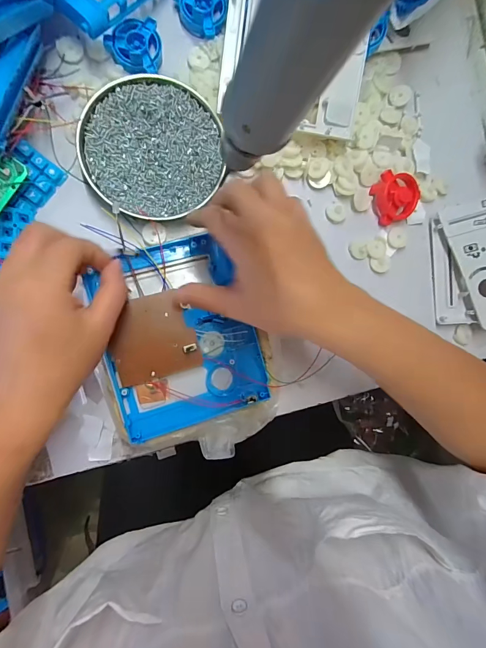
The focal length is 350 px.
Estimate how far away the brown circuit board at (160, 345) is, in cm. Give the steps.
Opposite edges: (110, 354), (192, 329)
Real span ~ 7.8 cm
Apparent span = sqrt((192 - 110)**2 + (354 - 329)**2) = 86 px
Depth = focal length * real span / apparent span = 350 * 7.8 / 86 = 31.7 cm
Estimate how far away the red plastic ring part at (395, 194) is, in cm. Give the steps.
Opposite edges: (388, 170), (388, 226)
Real span ~ 6.2 cm
Apparent span = 226 - 170 = 56 px
Depth = focal length * real span / apparent span = 350 * 6.2 / 56 = 38.8 cm
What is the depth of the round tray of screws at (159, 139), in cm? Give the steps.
Opposite edges: (76, 147), (221, 147)
Real span ~ 14.3 cm
Apparent span = 221 - 76 = 145 px
Depth = focal length * real span / apparent span = 350 * 14.3 / 145 = 34.5 cm
